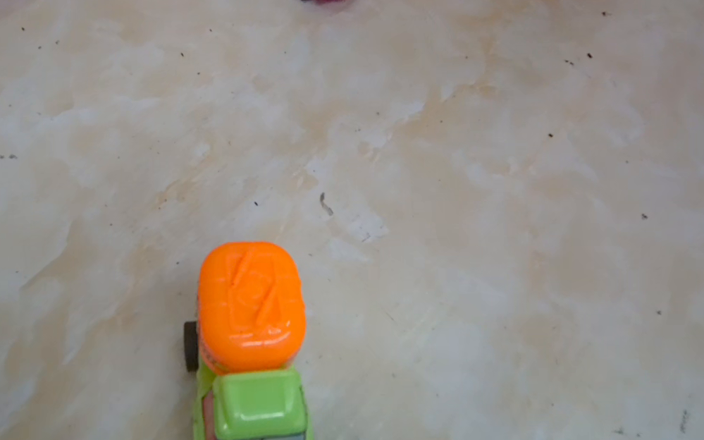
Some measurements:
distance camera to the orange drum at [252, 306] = 11 cm
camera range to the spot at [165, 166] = 16 cm
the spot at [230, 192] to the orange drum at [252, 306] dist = 7 cm
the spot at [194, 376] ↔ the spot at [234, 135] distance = 9 cm
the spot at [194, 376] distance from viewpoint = 13 cm
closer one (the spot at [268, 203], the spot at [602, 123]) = The spot at [268, 203]
